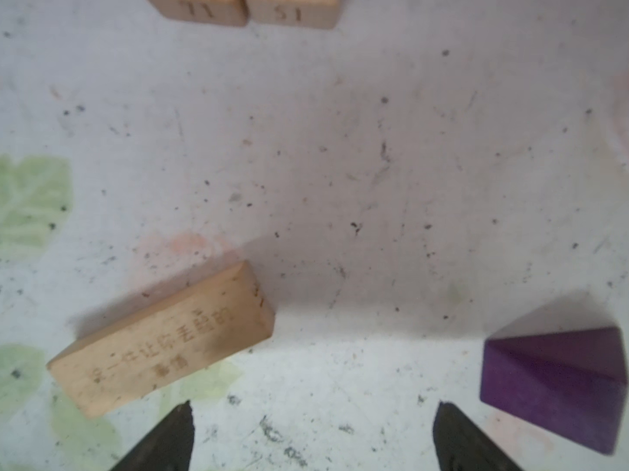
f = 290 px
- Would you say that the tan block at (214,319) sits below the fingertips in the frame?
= no
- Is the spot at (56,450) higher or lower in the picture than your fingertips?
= lower
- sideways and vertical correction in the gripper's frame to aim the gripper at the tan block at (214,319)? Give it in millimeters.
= left: 33, then up: 24
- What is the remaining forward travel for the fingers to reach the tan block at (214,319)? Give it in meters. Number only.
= 0.018
